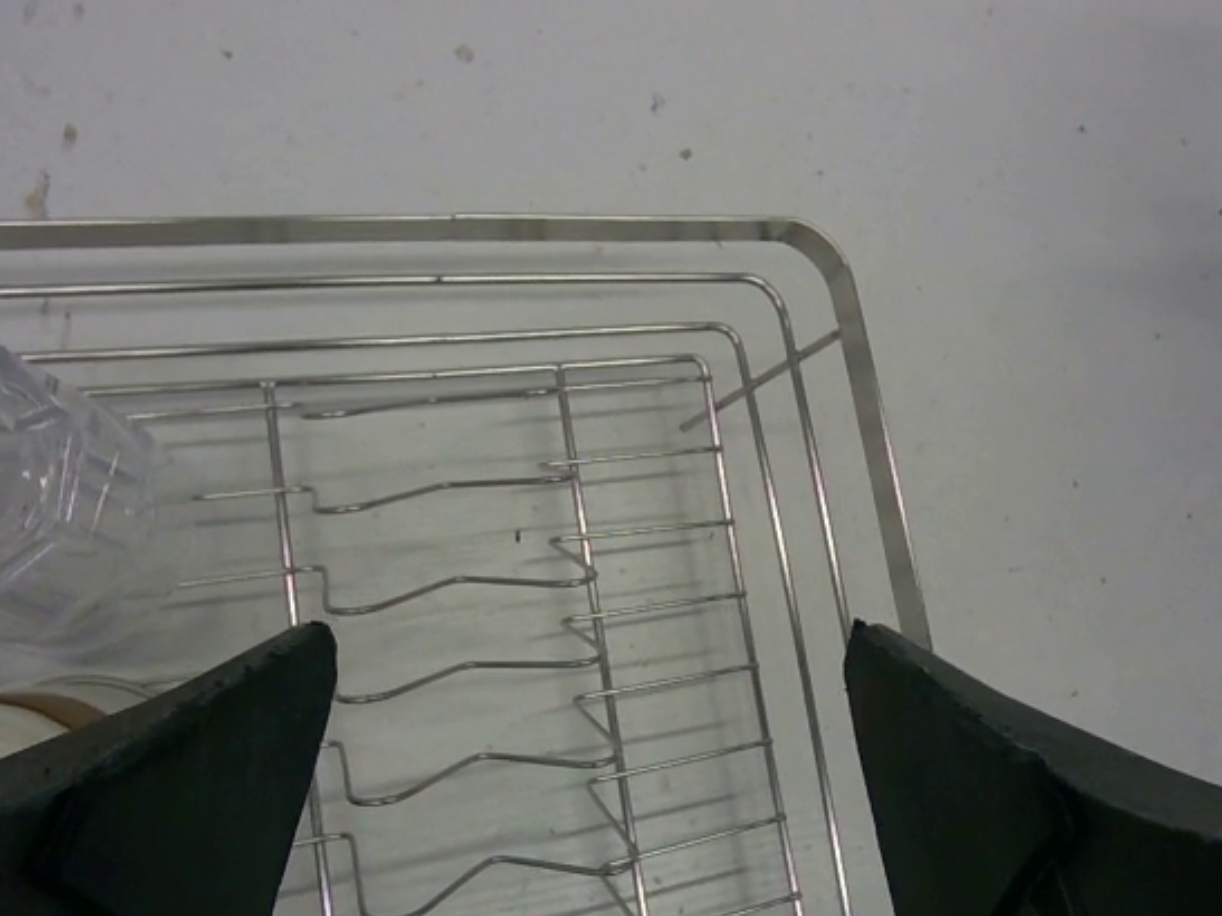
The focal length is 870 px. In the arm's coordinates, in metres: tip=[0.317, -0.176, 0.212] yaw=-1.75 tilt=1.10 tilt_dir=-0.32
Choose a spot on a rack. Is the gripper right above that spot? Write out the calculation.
Rack: at (579, 836)
Where the gripper would land: (457, 727)
Gap right in the picture ≈ 0.050 m
Gap up in the picture ≈ -0.042 m
Picture right, in the arm's axes = (cos(yaw), sin(yaw)) = (cos(-1.75), sin(-1.75)) = (-0.178, -0.984)
Picture up, in the arm's axes = (-sin(yaw), cos(yaw)) = (0.984, -0.178)
Move = gap right × picture right + gap up × picture up = 0.050 × (-0.178, -0.984) + (-0.042) × (0.984, -0.178) = (-0.050, -0.042) m
Goal = tip + move = (0.317, -0.176) + (-0.050, -0.042) = (0.267, -0.218) m
Length of the move = √((-0.050)² + (-0.042)²) = 0.065 m
Lined up (within 0.02 m)? 0.065 ≥ 0.02, so no
